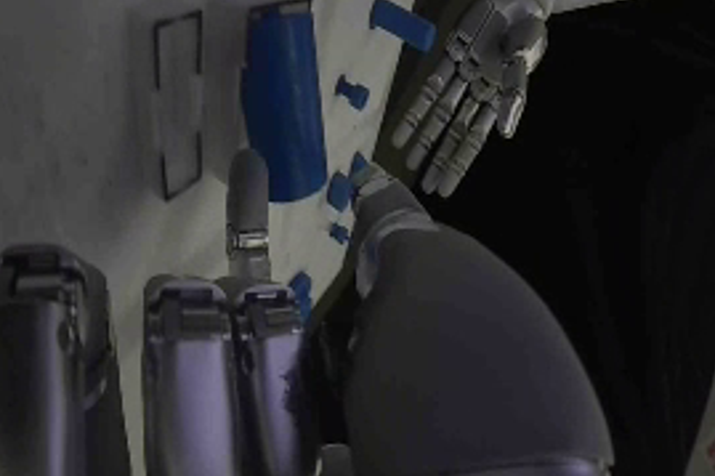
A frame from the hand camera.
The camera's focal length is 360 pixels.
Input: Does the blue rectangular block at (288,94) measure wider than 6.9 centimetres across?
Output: No
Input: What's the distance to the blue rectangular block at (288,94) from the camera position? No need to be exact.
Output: 0.13 metres from the camera.
